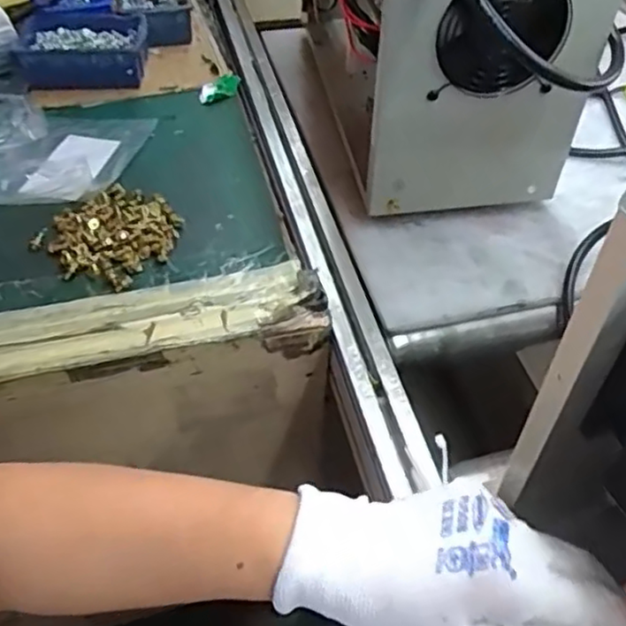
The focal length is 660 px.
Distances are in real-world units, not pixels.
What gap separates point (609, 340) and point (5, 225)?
1.852ft

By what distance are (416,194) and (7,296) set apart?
0.384m

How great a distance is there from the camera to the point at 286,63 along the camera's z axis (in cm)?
93.5

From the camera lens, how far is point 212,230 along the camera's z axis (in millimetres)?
633

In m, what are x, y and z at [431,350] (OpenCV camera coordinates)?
(0.108, 0.034, 0.590)

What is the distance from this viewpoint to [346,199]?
0.711 metres

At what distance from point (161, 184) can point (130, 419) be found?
0.800 ft

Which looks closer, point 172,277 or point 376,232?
point 172,277

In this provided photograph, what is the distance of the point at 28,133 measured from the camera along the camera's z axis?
28.97 inches

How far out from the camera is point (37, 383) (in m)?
0.538

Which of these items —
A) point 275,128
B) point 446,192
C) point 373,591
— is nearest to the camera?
point 373,591

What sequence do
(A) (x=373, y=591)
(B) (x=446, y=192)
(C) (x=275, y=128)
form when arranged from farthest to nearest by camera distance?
(C) (x=275, y=128) > (B) (x=446, y=192) > (A) (x=373, y=591)

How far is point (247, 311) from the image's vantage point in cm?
56.4

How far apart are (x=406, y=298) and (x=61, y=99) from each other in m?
0.500

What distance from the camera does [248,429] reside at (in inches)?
25.42

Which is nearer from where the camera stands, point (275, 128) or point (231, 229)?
point (231, 229)

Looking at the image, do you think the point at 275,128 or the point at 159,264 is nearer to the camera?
the point at 159,264

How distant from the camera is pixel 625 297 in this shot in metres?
0.257

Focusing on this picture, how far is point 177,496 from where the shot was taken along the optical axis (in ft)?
1.126

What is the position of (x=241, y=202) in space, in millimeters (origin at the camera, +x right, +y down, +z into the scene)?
(-71, -111, 662)

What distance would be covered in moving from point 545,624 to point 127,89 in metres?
0.752

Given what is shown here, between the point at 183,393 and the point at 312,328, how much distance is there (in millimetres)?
129

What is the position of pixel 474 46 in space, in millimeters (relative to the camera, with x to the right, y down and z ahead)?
(133, -220, 526)
